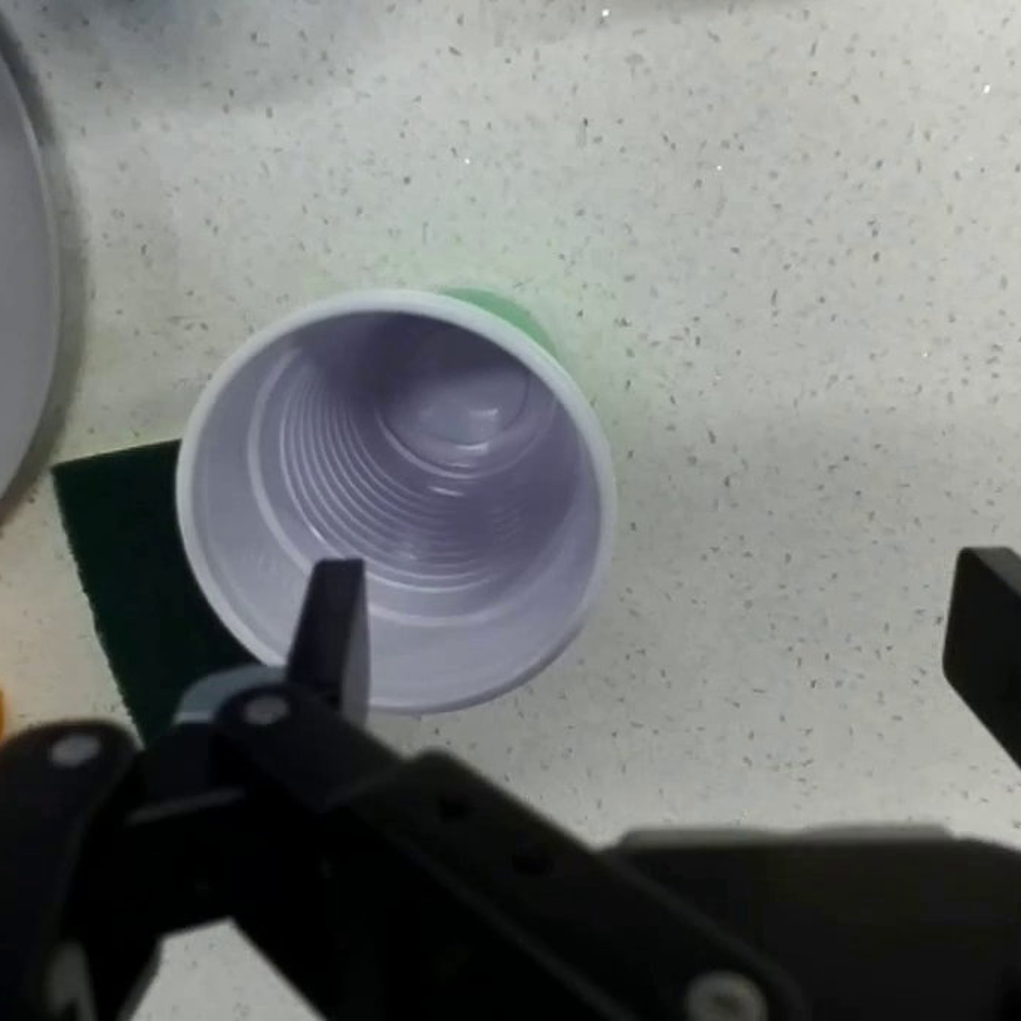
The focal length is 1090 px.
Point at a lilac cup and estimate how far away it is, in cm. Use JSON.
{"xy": [460, 539], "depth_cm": 27.9}
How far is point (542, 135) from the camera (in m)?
0.32
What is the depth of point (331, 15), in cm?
31.9
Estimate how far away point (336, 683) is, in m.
0.13
